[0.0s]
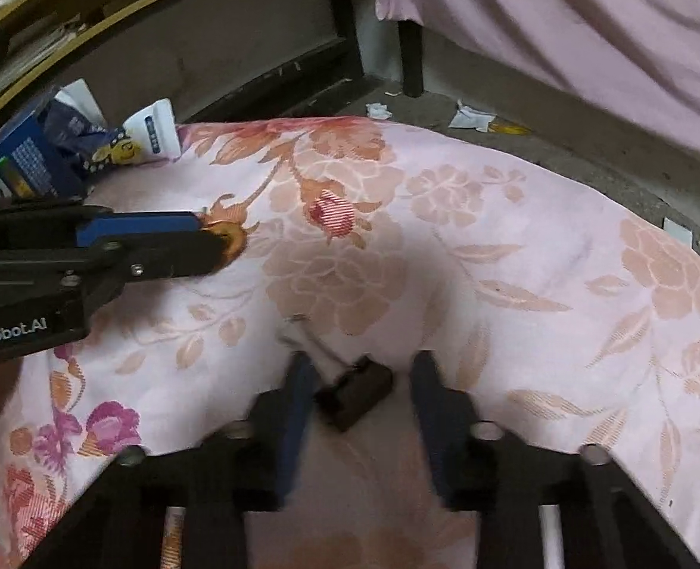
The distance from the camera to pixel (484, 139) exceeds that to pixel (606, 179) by 145 mm.
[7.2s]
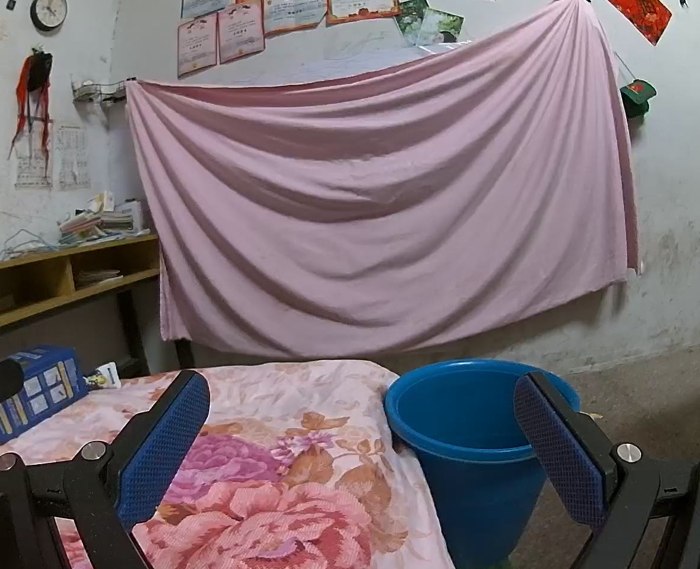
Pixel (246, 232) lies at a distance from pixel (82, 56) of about 1177 mm.
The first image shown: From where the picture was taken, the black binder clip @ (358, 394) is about 113 mm away.
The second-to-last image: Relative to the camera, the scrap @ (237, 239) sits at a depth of 158 mm.
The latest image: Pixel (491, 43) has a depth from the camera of 1021 mm.
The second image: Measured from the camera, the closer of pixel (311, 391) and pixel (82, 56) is pixel (311, 391).
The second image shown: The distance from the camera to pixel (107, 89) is 1195 mm.
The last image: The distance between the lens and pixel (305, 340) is 1234 mm.
